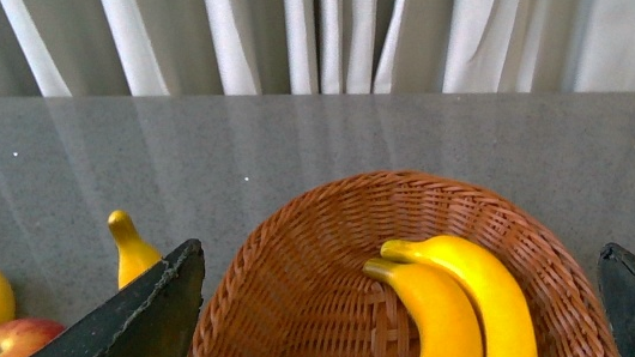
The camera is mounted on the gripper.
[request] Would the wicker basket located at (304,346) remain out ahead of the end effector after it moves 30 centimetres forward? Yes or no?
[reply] no
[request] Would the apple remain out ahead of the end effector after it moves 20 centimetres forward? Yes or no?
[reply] no
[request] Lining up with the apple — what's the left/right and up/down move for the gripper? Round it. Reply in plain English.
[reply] Before approaching the apple, the arm must first move 22 centimetres to the left and 17 centimetres down.
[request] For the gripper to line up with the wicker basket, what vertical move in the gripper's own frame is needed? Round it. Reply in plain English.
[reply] The TCP, moving up or down in the tool frame to center on the wicker basket, needs to go 22 centimetres down.
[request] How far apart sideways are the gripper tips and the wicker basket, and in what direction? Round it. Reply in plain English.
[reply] The left-right offset of the wicker basket with respect to the end effector is 5 centimetres to the left.
